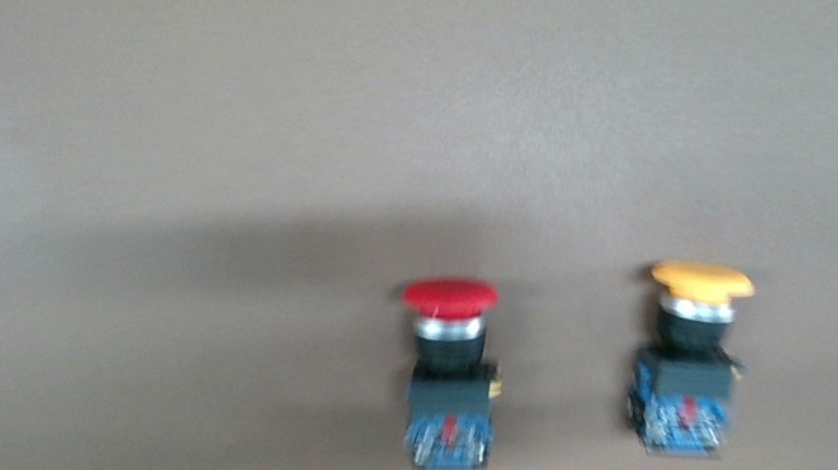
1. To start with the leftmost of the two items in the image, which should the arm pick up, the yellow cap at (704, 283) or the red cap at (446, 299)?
the red cap
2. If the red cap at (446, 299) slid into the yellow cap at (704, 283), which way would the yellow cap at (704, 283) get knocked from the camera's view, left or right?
right
